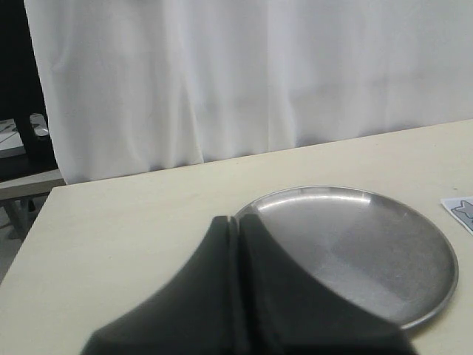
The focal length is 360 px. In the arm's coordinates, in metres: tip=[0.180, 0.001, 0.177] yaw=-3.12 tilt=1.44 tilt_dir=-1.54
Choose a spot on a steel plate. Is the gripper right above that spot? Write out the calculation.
Steel plate: at (355, 245)
Going straight down, the gripper lands: below the image
Error right in the image ~ 0.128 m
Error up in the image ~ 0.240 m
Image right, in the arm's axes = (cos(yaw), sin(yaw)) = (cos(-3.12), sin(-3.12)) = (-1.000, -0.022)
Image up, in the arm's axes = (-sin(yaw), cos(yaw)) = (0.022, -1.000)
Move = error right * image right + error up * image up = 0.128 * (-1.000, -0.022) + 0.240 * (0.022, -1.000) = (-0.123, -0.243) m
New position = tip + move = (0.180, 0.001) + (-0.123, -0.243) = (0.057, -0.242) m
Length of the move = sqrt((-0.123)**2 + (-0.243)**2) = 0.272 m
Lined up (within 0.02 m)? 0.272 >= 0.02, so no
